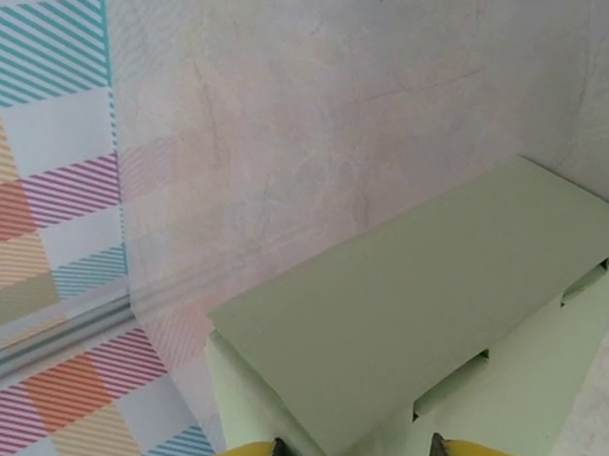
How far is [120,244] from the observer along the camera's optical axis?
0.699 m

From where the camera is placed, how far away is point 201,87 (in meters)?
0.308

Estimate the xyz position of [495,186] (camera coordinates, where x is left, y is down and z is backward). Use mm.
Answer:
(-50, -11, -138)

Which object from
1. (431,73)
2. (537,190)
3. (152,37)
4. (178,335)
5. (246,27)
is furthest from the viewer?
(178,335)

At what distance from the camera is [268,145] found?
27.0 centimetres

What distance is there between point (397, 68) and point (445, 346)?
10.9cm

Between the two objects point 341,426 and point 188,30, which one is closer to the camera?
point 341,426

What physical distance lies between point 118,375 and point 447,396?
766mm

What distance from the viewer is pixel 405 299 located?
0.356 ft

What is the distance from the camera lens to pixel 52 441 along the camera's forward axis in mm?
714

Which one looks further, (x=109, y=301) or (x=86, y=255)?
(x=109, y=301)

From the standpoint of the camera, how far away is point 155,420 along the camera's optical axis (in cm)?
75.6

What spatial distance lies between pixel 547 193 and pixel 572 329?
35 mm

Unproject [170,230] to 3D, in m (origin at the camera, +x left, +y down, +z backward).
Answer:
(0.111, 0.002, -0.460)

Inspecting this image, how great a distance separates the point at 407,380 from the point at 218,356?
0.122 feet

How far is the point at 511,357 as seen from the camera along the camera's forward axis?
0.109m

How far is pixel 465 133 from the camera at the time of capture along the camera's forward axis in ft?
0.538

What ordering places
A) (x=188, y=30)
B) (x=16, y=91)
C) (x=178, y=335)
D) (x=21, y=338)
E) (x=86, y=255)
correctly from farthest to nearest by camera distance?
(x=21, y=338) → (x=86, y=255) → (x=178, y=335) → (x=16, y=91) → (x=188, y=30)

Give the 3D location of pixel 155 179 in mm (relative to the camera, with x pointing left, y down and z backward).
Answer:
(118, -38, -442)

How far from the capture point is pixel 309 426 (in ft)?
0.288

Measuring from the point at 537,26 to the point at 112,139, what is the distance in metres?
0.477

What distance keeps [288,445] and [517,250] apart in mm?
67

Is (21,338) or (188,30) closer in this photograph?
(188,30)
